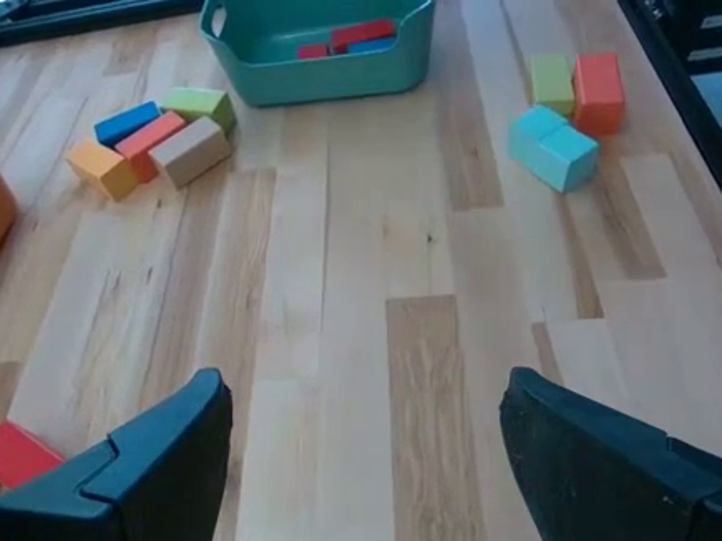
* **the orange cube near (596, 75) from fingertips, gripper axes:** Right by 8 in; up by 3 in; forward by 14 in
* **the tan block near (195, 150) horizontal side vs hand:** Left
* **the tan block near (195, 150) axial distance ahead of gripper:** 15 in
